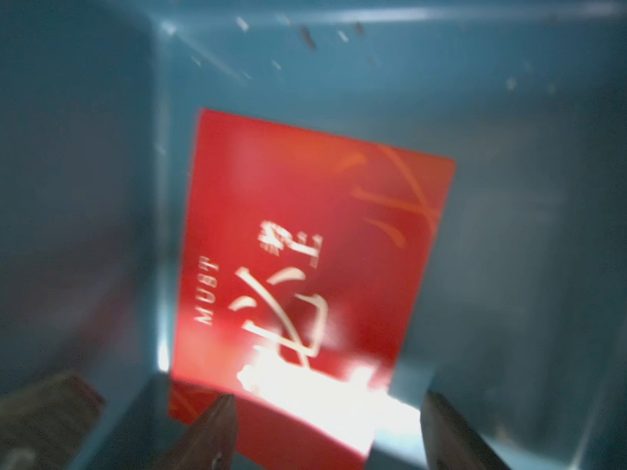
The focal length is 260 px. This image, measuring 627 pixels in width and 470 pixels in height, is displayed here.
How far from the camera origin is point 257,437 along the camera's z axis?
0.114 metres

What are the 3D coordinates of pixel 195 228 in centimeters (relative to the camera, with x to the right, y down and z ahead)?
(-4.9, -0.2, 11.5)

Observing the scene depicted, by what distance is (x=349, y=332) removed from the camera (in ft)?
0.317

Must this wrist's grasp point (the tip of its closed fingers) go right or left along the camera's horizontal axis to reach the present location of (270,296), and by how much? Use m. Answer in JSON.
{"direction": "left", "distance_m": 0.024}

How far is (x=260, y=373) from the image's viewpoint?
0.111 metres

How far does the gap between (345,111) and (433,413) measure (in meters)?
0.095

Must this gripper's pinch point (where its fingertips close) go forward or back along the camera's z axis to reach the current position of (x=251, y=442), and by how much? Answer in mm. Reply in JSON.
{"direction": "forward", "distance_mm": 23}

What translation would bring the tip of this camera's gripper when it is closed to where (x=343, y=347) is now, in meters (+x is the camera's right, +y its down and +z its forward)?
(0.004, -0.014, 0.005)

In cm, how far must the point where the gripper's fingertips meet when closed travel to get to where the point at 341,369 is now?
0.9

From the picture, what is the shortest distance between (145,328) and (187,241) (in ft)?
0.152

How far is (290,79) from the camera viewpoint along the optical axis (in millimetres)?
94

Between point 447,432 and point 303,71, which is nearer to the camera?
point 447,432

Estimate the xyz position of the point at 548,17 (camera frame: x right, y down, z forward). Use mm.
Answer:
(64, -55, 69)

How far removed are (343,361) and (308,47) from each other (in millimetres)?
104

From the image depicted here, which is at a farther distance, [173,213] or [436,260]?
[173,213]

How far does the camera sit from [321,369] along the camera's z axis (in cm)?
10.2

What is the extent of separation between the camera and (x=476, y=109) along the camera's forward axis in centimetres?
7.7

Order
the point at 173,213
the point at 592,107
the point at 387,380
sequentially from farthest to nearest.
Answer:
the point at 173,213 → the point at 387,380 → the point at 592,107

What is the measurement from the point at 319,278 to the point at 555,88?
0.089 meters

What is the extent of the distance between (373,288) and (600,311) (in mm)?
67

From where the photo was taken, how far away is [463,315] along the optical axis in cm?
8.5

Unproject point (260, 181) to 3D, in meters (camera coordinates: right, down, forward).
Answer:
(-0.020, -0.018, 0.102)

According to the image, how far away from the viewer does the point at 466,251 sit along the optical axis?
0.082 meters

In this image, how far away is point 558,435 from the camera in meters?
0.078

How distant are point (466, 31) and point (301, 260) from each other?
84 millimetres

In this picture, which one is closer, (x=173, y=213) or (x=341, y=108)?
(x=341, y=108)

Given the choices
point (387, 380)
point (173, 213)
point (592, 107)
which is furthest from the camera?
point (173, 213)
